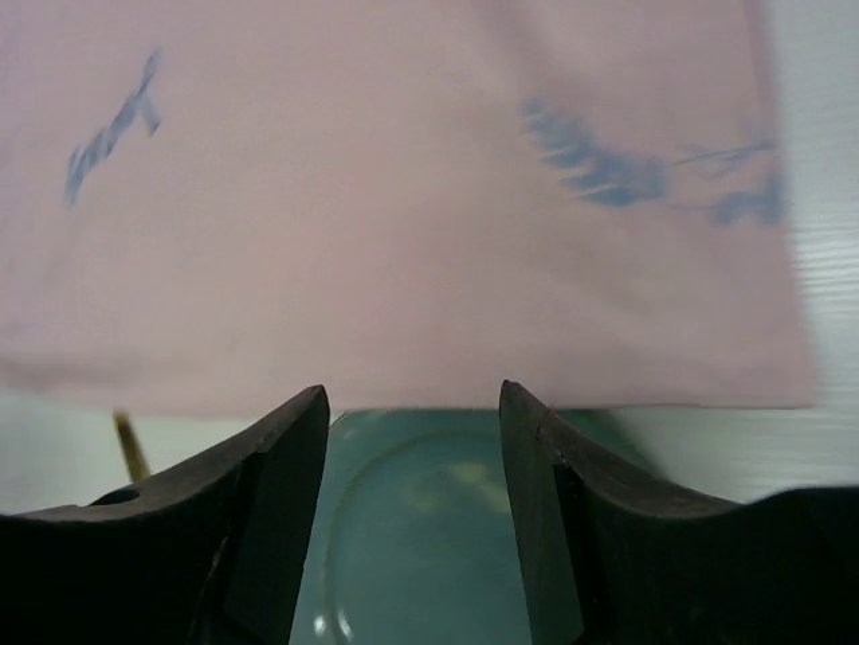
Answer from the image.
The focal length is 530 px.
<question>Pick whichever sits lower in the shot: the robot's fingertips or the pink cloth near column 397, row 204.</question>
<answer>The robot's fingertips</answer>
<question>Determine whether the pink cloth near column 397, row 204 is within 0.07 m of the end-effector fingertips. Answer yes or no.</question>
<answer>No</answer>
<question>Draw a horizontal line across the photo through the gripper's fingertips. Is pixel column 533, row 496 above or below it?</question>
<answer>Below</answer>
